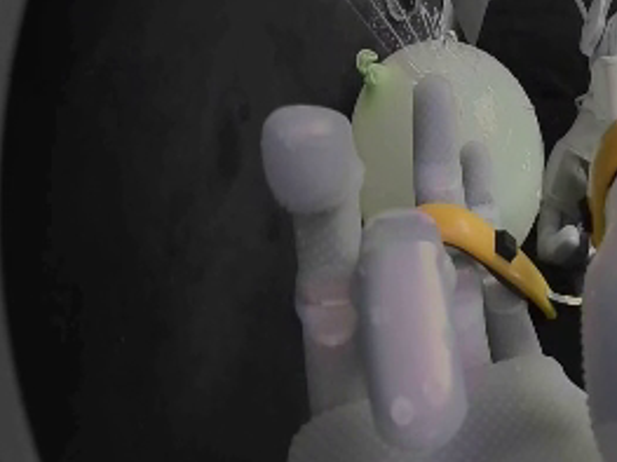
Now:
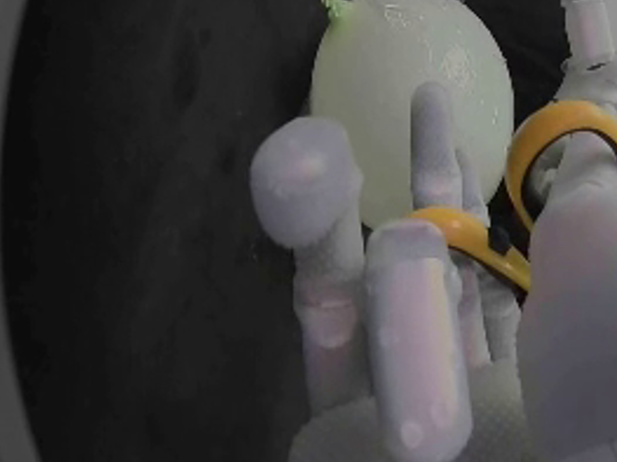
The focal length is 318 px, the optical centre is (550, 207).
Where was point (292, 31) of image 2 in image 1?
[325, 90]
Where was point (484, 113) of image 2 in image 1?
[517, 164]
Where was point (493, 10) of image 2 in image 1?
[507, 34]
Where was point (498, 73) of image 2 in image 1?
[526, 120]
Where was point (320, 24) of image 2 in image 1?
[353, 84]
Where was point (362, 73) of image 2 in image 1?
[401, 136]
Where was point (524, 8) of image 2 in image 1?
[536, 29]
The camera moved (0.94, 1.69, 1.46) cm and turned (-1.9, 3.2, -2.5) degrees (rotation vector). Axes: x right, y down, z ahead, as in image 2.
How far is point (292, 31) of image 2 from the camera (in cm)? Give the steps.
In image 1: (325, 90)
Lens distortion: too large to triangulate
Depth ≈ 16.8 cm
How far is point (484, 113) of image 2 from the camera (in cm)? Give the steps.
In image 1: (517, 164)
Lens distortion: too large to triangulate
Depth ≈ 20.3 cm
